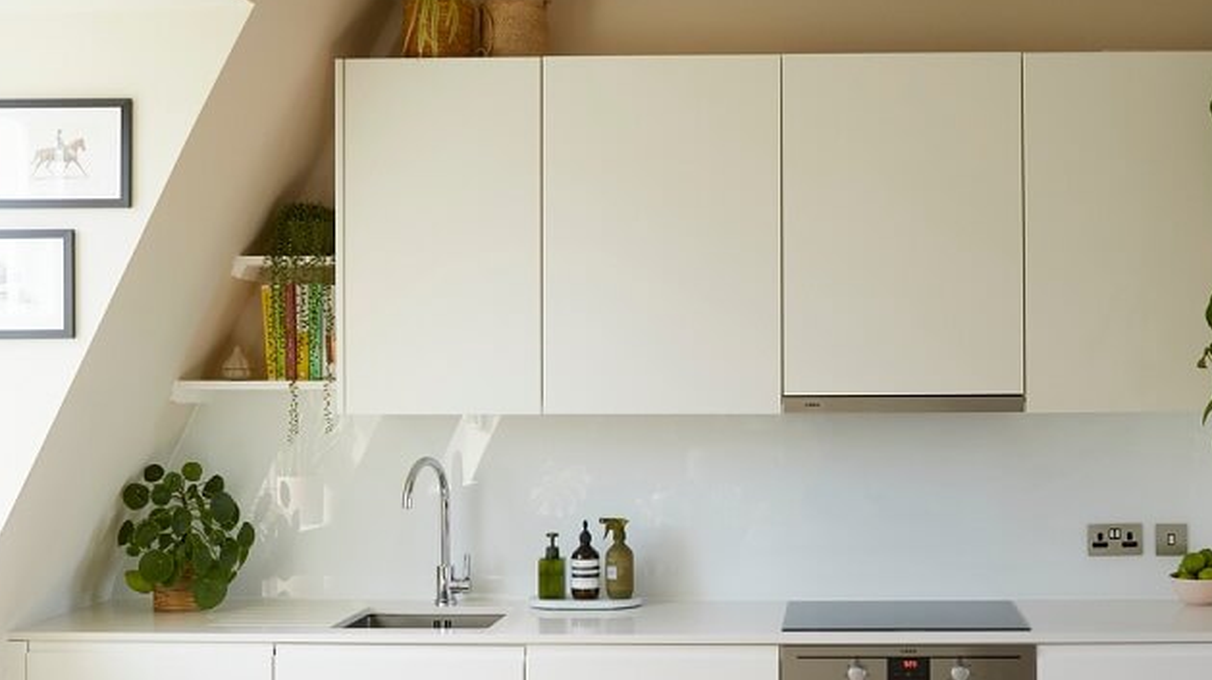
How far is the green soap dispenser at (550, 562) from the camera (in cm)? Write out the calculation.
Opposite edges: (551, 532), (551, 601)
True span ≈ 18.2 cm
Apparent span = 601 − 532 = 69 px
Focal length ≈ 1620 px
Distance = focal length × true span / apparent span = 1620 × 18.2 / 69 = 427.3 cm
